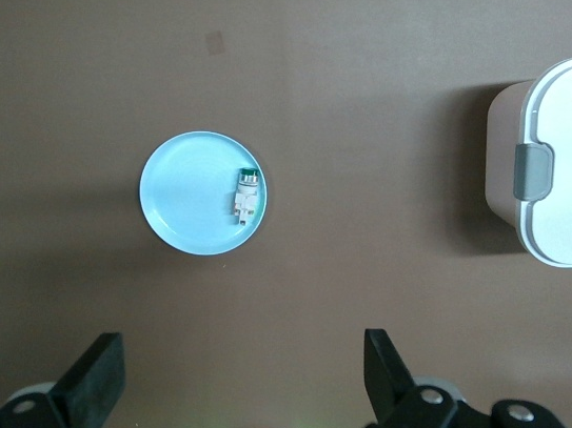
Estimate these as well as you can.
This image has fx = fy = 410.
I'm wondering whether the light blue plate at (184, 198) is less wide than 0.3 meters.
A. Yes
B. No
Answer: A.
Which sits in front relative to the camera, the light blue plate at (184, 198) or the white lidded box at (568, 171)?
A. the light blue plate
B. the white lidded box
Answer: B.
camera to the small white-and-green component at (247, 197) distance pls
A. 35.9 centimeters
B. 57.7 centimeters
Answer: B.
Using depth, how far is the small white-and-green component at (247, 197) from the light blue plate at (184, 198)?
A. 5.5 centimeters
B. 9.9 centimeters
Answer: B.
